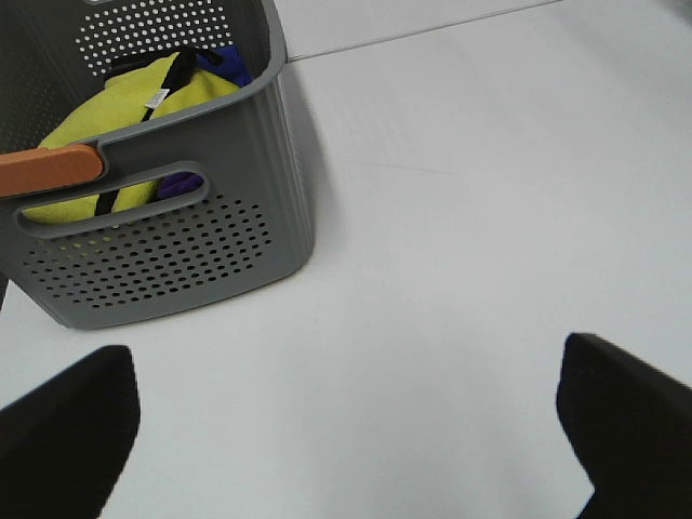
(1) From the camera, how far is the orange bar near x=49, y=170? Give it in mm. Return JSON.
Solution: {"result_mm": 289}
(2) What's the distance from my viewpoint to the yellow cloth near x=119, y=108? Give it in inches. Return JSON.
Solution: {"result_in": 18.2}
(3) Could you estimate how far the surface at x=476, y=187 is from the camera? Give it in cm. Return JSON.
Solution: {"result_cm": 48.9}
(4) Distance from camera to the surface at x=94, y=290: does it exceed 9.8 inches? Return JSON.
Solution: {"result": true}
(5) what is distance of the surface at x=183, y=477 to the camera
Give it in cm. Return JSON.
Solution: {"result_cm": 35.3}
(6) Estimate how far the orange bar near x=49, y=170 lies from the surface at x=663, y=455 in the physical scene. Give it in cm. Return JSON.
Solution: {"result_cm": 30.0}
